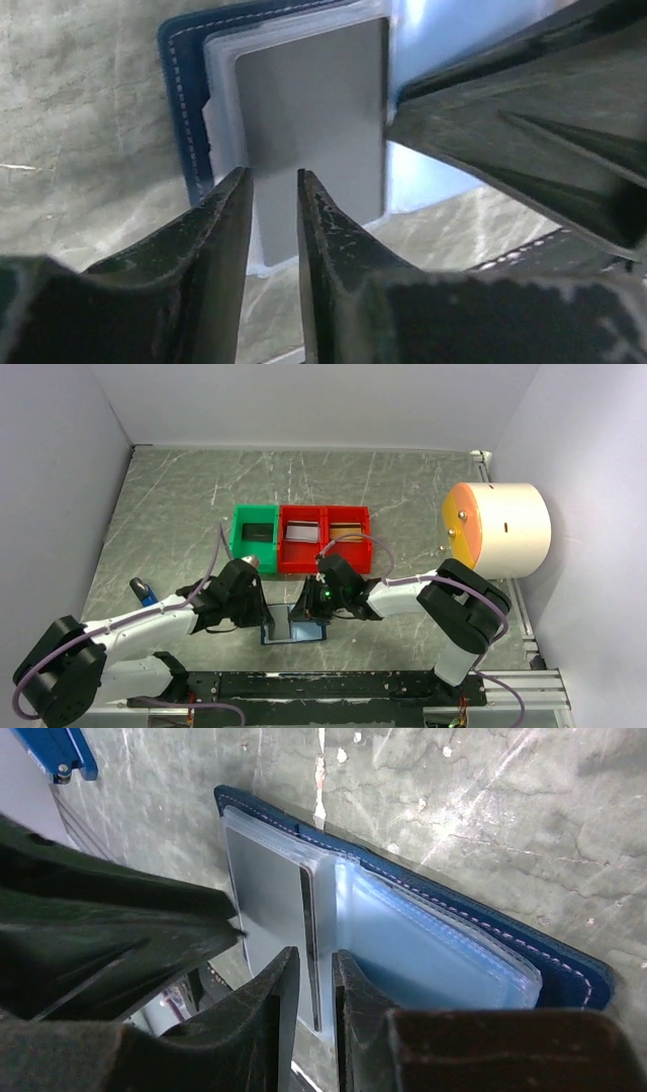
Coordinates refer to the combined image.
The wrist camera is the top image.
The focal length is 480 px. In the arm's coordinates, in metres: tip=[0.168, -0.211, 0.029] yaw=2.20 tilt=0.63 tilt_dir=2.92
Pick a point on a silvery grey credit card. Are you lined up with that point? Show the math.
Silvery grey credit card: pixel (312, 120)
Going straight down, the gripper lands at: (275, 160)
Gap right in the picture ≈ 0.015 m
Gap up in the picture ≈ 0.012 m
Picture right, in the arm's axes = (cos(yaw), sin(yaw)) = (cos(2.20), sin(2.20)) = (-0.589, 0.808)
Picture up, in the arm's axes = (-sin(yaw), cos(yaw)) = (-0.808, -0.589)
Move = gap right × picture right + gap up × picture up = 0.015 × (-0.589, 0.808) + 0.012 × (-0.808, -0.589) = (-0.019, 0.005) m
Goal = tip + move = (0.168, -0.211) + (-0.019, 0.005) = (0.149, -0.206) m
Length of the move = √((-0.019)² + 0.005²) = 0.01965 m
Lined up (within 0.02 m)? 0.01965 < 0.02, so yes
